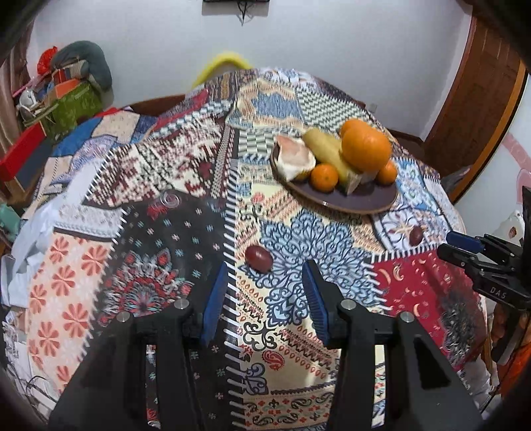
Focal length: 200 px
### Set the gripper width for the dark brown date-like fruit located at (259, 258): how wide is it?
2.6cm

### what's the real distance the dark brown date-like fruit located at (259, 258) to the dark round plate located at (371, 198)
18.2cm

### the dark round plate vs the dark brown date-like fruit located at (259, 258), which is further away
The dark round plate

